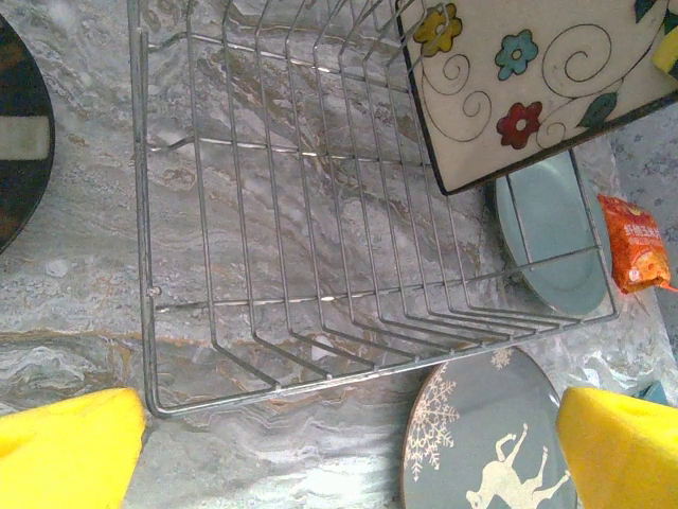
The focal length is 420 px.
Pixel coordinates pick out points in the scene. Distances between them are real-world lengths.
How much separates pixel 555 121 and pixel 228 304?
0.265 metres

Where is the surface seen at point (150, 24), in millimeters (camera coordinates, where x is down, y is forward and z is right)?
(-170, 304, -143)

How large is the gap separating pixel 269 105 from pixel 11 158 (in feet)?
0.600

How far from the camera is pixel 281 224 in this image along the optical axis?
0.322 metres

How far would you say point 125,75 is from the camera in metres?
0.285

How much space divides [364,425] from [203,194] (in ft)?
0.676

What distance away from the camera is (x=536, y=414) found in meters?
0.403

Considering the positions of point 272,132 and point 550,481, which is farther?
point 550,481

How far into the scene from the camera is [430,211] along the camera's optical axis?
408 mm

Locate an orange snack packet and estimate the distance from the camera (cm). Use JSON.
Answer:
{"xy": [635, 241], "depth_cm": 54.0}

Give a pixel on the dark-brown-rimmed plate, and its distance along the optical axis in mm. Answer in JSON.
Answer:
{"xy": [15, 138], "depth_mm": 225}

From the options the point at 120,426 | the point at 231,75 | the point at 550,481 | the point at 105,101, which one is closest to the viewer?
the point at 120,426

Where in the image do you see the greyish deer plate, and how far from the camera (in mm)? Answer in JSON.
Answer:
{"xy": [488, 436], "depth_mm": 368}

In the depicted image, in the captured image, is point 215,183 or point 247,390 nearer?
point 247,390

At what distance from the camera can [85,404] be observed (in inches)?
3.19

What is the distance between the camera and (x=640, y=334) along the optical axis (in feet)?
1.883

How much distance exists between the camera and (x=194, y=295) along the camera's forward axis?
10.84 inches

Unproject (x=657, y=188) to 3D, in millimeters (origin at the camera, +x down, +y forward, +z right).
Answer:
(-111, 680, 518)

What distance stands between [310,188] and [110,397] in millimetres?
274

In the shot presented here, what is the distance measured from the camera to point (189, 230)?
28.3 cm

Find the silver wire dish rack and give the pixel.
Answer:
(370, 364)
